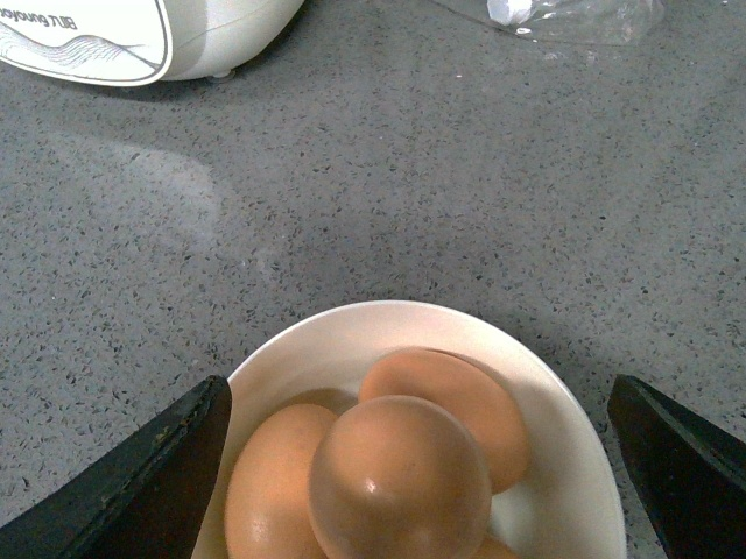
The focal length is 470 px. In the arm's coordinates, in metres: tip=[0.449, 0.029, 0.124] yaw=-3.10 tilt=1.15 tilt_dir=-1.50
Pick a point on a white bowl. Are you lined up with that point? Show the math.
White bowl: at (563, 512)
Spot straight below the gripper: (410, 389)
Gap right in the picture ≈ 0.042 m
Gap up in the picture ≈ -0.017 m
Picture right, in the arm's axes = (cos(yaw), sin(yaw)) = (cos(-3.10), sin(-3.10)) = (-0.999, -0.042)
Picture up, in the arm's axes = (-sin(yaw), cos(yaw)) = (0.042, -0.999)
Move = gap right × picture right + gap up × picture up = 0.042 × (-0.999, -0.042) + (-0.017) × (0.042, -0.999) = (-0.043, 0.015) m
New position = tip + move = (0.449, 0.029) + (-0.043, 0.015) = (0.406, 0.044) m
Length of the move = √((-0.043)² + 0.015²) = 0.046 m
Lined up (within 0.02 m)? 0.046 ≥ 0.02, so no
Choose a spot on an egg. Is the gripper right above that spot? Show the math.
Egg: at (400, 474)
Spot straight below the gripper: (410, 389)
Gap right in the picture ≈ -0.003 m
Gap up in the picture ≈ -0.018 m
Picture right, in the arm's axes = (cos(yaw), sin(yaw)) = (cos(-3.10), sin(-3.10)) = (-0.999, -0.042)
Picture up, in the arm's axes = (-sin(yaw), cos(yaw)) = (0.042, -0.999)
Move = gap right × picture right + gap up × picture up = -0.003 × (-0.999, -0.042) + (-0.018) × (0.042, -0.999) = (0.002, 0.018) m
New position = tip + move = (0.449, 0.029) + (0.002, 0.018) = (0.451, 0.047) m
Length of the move = √(0.002² + 0.018²) = 0.018 m
Lined up (within 0.02 m)? 0.018 < 0.02, so yes
